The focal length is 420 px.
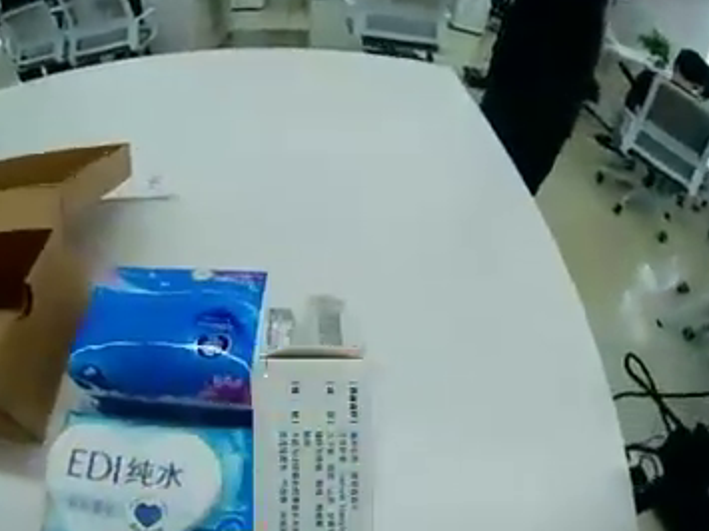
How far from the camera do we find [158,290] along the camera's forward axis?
10.78 inches

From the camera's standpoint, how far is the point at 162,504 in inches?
7.01

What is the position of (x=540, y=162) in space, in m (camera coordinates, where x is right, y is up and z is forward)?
(0.593, 0.350, 1.237)

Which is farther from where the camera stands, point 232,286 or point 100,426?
point 232,286

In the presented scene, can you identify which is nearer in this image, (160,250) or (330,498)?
(330,498)

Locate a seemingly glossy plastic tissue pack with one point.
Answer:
(152, 416)

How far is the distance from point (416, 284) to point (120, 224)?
32.2 cm

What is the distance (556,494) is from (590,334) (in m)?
0.18

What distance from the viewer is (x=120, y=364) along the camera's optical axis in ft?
0.78

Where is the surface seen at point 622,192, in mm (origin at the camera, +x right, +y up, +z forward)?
(1842, 596, 2470)

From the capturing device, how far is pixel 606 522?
254 mm

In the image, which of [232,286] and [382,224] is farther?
[382,224]

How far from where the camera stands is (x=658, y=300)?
177.9 centimetres

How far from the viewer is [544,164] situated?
49.22 inches

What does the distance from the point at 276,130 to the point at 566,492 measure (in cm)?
55.9

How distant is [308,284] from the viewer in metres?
0.38

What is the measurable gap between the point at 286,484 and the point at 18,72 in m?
3.69

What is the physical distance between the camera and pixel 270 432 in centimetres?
8.3
